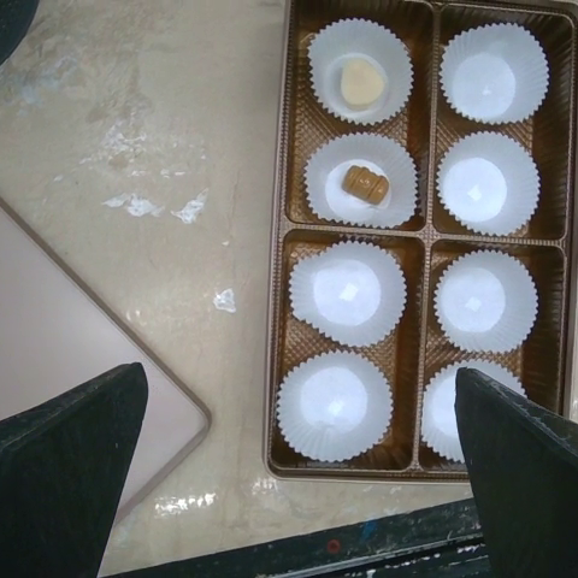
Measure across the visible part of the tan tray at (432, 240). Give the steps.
Real span ≈ 20.1 cm
Edge pixels: (274, 234), (576, 245)
Span in the image = √((576 − 274)² + (245 − 234)²) = 302 px
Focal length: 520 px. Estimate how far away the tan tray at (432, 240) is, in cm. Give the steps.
Depth = focal length × real span ÷ span in the image = 520 × 20.1 ÷ 302 = 34.6 cm
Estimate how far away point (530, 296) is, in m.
0.365
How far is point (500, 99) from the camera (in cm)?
37.7
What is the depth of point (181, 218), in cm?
37.6
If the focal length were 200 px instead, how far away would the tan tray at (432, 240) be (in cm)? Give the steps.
Depth = focal length × real span ÷ span in the image = 200 × 20.1 ÷ 302 = 13.3 cm
